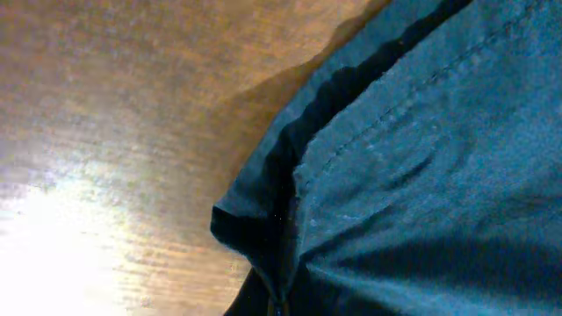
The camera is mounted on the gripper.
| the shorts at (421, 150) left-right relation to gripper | right |
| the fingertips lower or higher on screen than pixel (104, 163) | lower |
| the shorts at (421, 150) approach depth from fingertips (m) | 0.011 |
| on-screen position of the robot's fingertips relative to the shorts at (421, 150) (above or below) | below |
